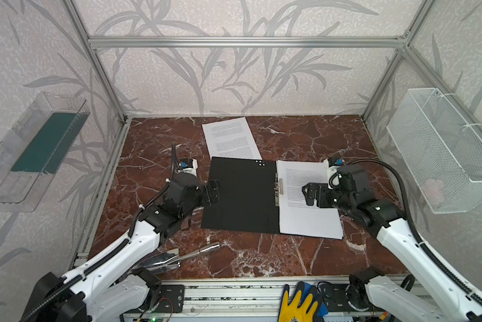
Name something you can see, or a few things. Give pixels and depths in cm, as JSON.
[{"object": "white wire mesh basket", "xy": [452, 177], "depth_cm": 77.2}, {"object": "yellow blue work glove", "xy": [302, 314], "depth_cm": 71.1}]
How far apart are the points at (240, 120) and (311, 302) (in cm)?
76.8
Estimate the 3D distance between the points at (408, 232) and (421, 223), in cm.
53.5
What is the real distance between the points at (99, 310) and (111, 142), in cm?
83.3
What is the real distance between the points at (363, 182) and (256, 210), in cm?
42.6
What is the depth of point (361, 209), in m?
0.58
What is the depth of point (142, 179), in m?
1.02
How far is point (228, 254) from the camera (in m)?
0.85
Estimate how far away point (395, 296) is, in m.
0.57
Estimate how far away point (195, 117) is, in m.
1.24
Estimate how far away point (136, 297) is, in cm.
61.1
